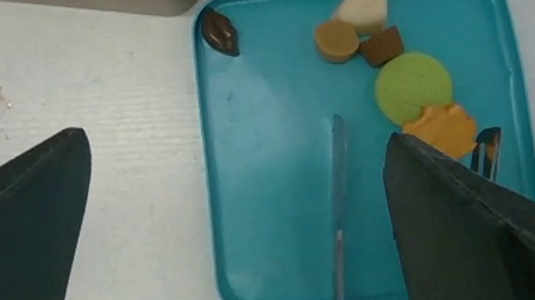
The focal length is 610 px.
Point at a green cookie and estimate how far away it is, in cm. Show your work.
Location: (414, 83)
Opposite edges: (377, 102), (445, 69)
Apparent span = √((445 − 377)² + (102 − 69)²) = 76 px
Physical span ≈ 4.3 cm
Depth = focal length × physical span ÷ apparent span = 610 × 4.3 ÷ 76 = 34.5 cm
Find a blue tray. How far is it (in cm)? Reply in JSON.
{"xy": [274, 92], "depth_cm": 35.9}
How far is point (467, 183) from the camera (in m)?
0.105
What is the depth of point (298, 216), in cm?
34.8
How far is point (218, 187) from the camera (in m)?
0.352
